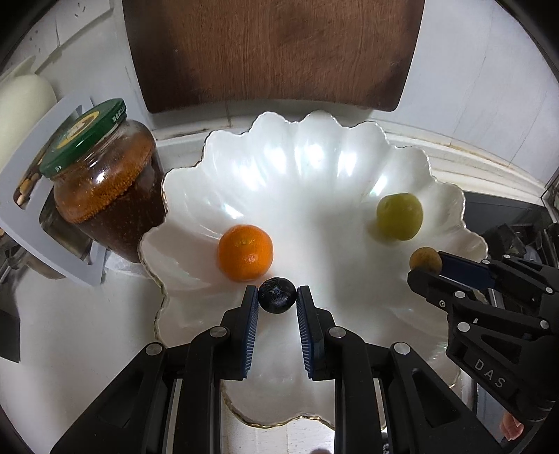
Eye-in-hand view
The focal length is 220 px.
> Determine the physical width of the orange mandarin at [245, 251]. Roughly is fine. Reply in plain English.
Just about 4 centimeters.
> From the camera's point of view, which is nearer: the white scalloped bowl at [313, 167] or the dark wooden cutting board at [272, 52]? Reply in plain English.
The closer one is the dark wooden cutting board.
